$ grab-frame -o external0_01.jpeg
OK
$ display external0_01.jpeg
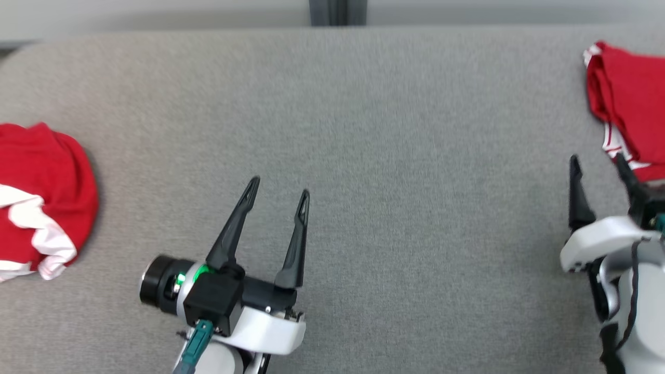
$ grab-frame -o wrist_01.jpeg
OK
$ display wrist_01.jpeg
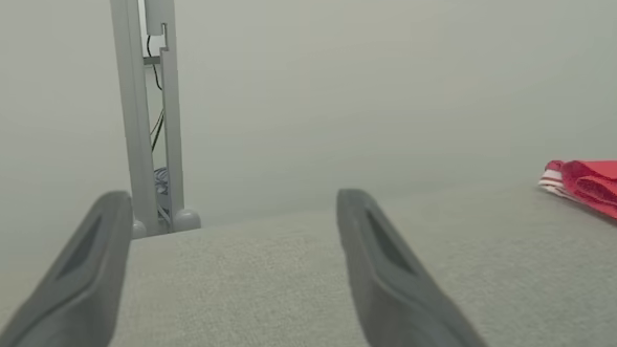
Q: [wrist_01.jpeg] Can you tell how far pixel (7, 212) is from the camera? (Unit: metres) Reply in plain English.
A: The range from the camera to pixel (7, 212) is 0.627m.
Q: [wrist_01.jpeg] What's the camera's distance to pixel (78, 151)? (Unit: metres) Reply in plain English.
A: The scene depth at pixel (78, 151) is 0.634m.
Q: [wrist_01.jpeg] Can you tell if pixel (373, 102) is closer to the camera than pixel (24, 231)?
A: no
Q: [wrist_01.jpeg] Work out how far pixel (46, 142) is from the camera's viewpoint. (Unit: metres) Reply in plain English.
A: Measured from the camera, pixel (46, 142) is 0.612m away.
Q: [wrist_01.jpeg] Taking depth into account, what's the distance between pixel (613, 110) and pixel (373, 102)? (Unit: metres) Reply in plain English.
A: From pixel (613, 110) to pixel (373, 102) it is 0.482m.
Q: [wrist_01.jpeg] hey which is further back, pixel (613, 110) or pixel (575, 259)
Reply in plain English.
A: Between pixel (575, 259) and pixel (613, 110), the one that lies farther from the camera is pixel (613, 110).
